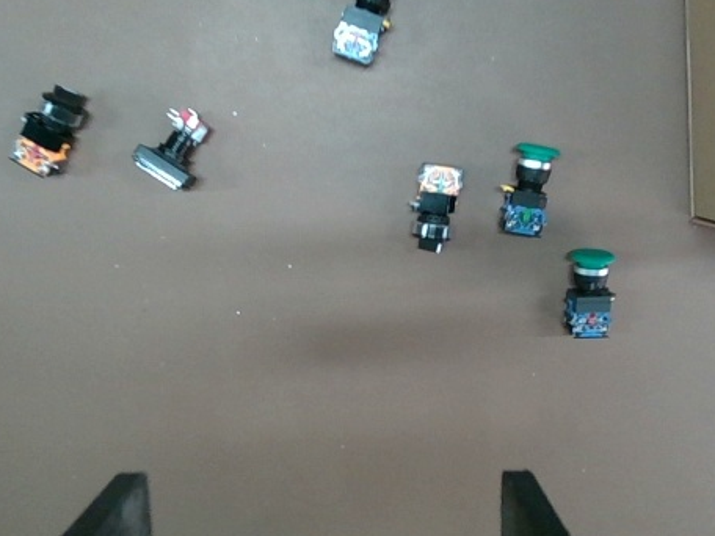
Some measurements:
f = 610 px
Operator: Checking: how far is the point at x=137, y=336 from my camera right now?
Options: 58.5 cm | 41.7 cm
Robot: 58.5 cm
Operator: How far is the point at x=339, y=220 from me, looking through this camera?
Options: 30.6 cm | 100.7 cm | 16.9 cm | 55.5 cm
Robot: 55.5 cm
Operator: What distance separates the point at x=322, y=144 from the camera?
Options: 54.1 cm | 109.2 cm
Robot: 54.1 cm
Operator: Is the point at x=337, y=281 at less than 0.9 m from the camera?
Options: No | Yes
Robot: Yes
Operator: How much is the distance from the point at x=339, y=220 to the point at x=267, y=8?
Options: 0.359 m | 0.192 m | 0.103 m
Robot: 0.192 m
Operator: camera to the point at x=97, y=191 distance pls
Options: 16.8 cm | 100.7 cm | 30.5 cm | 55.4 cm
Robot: 55.4 cm
